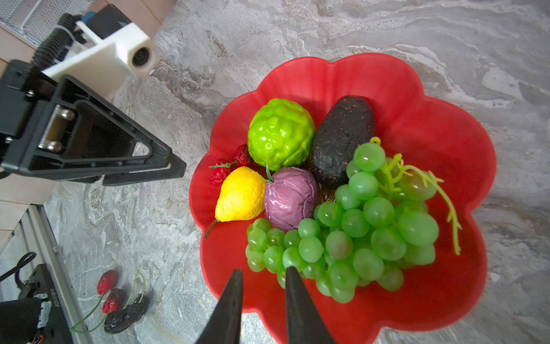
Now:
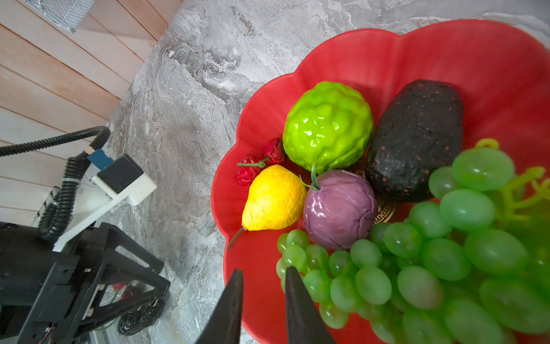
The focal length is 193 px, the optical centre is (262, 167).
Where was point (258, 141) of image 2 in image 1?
[229, 147]
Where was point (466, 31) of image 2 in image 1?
[372, 62]
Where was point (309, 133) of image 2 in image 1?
[264, 139]
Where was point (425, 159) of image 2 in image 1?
[344, 154]
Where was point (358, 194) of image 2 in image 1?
[301, 183]
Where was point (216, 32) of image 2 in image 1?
[193, 52]
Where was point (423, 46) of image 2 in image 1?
[347, 71]
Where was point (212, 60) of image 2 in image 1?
[190, 78]
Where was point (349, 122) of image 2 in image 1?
[292, 129]
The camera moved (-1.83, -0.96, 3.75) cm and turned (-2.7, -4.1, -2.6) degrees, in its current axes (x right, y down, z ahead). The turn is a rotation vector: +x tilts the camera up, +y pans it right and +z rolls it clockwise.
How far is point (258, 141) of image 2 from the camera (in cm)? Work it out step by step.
Match in image 1: (229, 147)
Lens distortion: small
Corrected for the turn = (229, 147) rotated by (2.7, 4.1, 2.6) degrees = (244, 137)
Shift in x = 244 - 258 = -14 px
Pixels from centre = 244 - 262 = -18 px
Depth = (focal length * move right - pixels from centre * move ahead) / shift = (193 * (-1.83) - (-18) * 3.75) / (-14) = (-353.19 - (-67.5)) / (-14) = -285.69 / (-14) = 20.4 cm
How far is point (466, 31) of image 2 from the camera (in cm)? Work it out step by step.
Match in image 1: (372, 62)
Lens distortion: small, but non-square pixels can throw off triangulation
Estimated depth ~ 13.2 cm
